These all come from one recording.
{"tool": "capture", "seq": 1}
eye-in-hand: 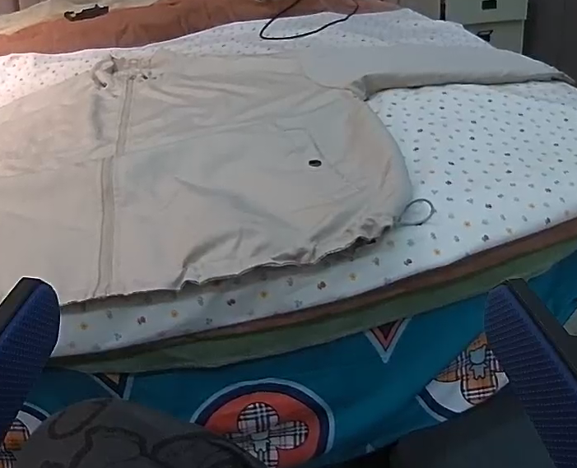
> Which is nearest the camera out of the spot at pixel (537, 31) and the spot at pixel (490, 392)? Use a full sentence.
When the spot at pixel (537, 31) and the spot at pixel (490, 392) are compared by distance to the camera, the closer is the spot at pixel (490, 392).
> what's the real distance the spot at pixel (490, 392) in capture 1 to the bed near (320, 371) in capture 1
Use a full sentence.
A string stretched from the spot at pixel (490, 392) in capture 1 to the bed near (320, 371) in capture 1 would measure 216 mm.
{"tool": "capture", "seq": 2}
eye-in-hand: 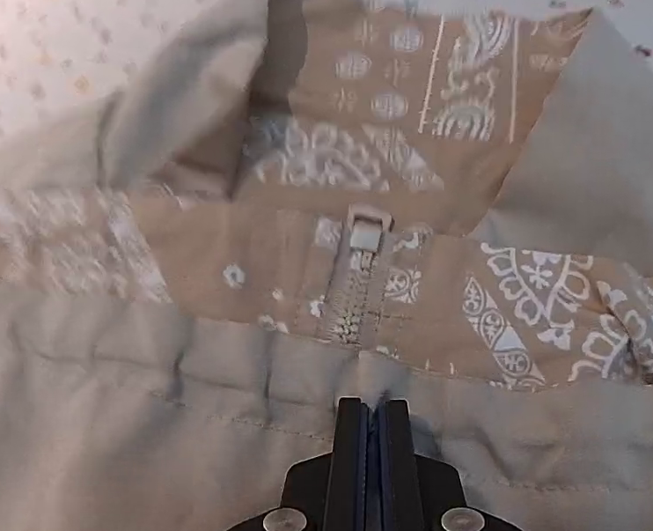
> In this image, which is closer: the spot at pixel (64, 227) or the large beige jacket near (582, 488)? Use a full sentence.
Of the spot at pixel (64, 227) and the large beige jacket near (582, 488), the one in front from the camera's view is the large beige jacket near (582, 488).
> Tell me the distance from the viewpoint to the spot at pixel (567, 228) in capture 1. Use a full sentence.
From where the picture was taken, the spot at pixel (567, 228) in capture 1 is about 514 mm away.
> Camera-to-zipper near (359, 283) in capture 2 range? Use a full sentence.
Seen from the camera, the zipper near (359, 283) in capture 2 lies at a depth of 144 mm.
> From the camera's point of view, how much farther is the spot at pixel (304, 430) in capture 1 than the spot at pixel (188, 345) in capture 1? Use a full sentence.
The offset in depth of the spot at pixel (304, 430) in capture 1 relative to the spot at pixel (188, 345) in capture 1 is 89 mm.
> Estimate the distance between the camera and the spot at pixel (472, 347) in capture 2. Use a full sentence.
As far as I can tell, the spot at pixel (472, 347) in capture 2 is 132 mm from the camera.
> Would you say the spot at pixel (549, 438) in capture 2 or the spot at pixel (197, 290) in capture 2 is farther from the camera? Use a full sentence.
Of the two, the spot at pixel (549, 438) in capture 2 and the spot at pixel (197, 290) in capture 2, the farther is the spot at pixel (197, 290) in capture 2.
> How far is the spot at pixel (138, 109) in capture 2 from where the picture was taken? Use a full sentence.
The distance between the camera and the spot at pixel (138, 109) in capture 2 comes out to 178 mm.
